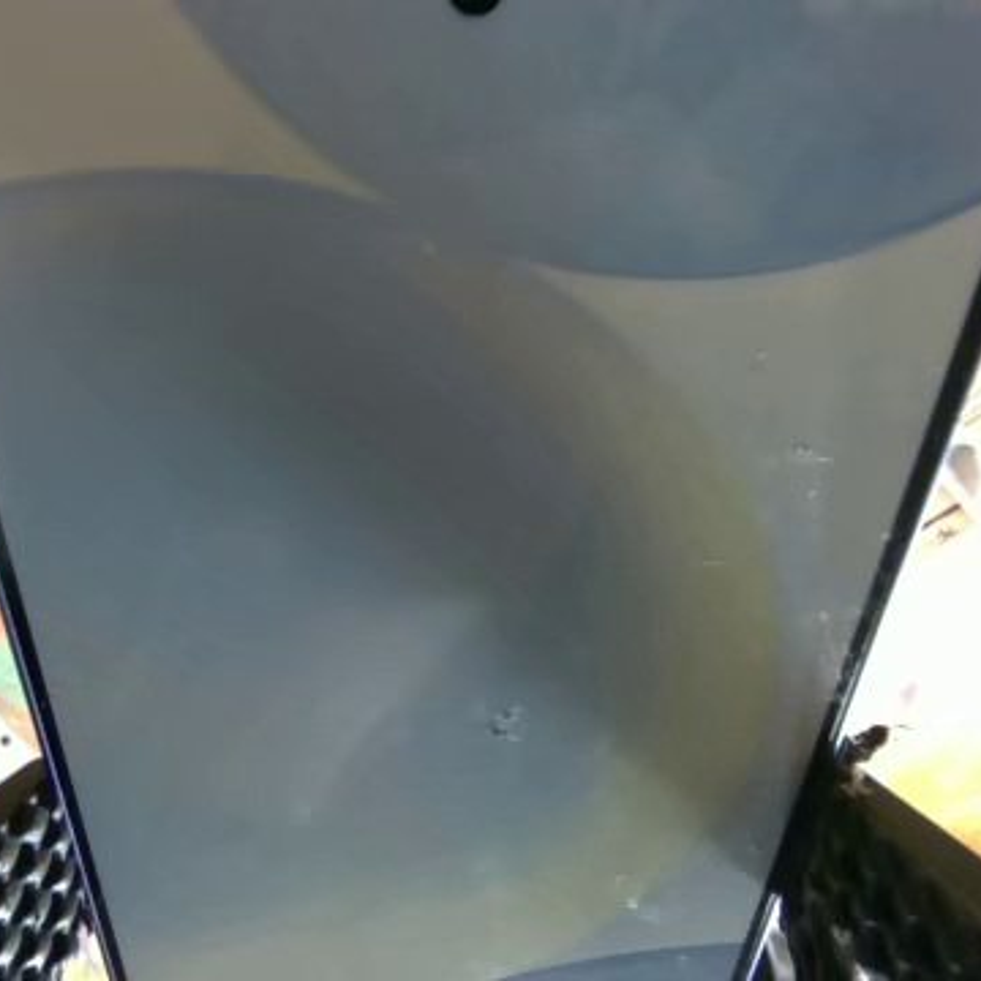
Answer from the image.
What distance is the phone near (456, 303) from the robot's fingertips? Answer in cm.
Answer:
5.6
